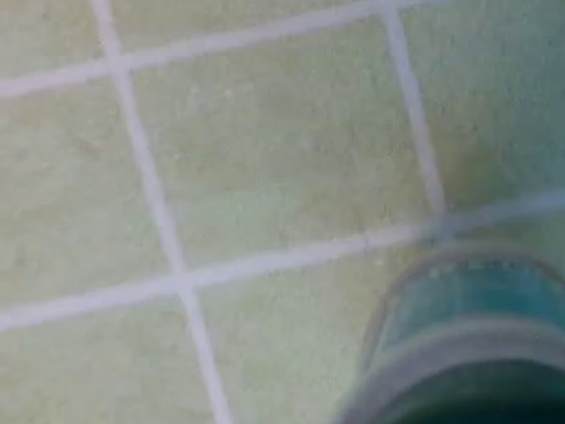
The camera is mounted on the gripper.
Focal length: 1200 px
> Estimate depth: the surface at (x=325, y=145). (in cm) A rough figure will do.
The picture puts the surface at (x=325, y=145) at a depth of 21 cm.
> Is the surface at (x=553, y=55) in excess of 10 cm from the lens? (Y/N)
Y.
> Depth to the surface at (x=99, y=221), please. (in cm) A rough figure will do.
Relative to the camera, the surface at (x=99, y=221) sits at a depth of 22 cm.
> From where this photo was taken, how far away is the surface at (x=298, y=212) in cm? A rough figure will do.
The distance between the lens and the surface at (x=298, y=212) is 21 cm.
> What is the depth value of the surface at (x=157, y=233) in cm? A rough figure will do.
The surface at (x=157, y=233) has a depth from the camera of 22 cm.
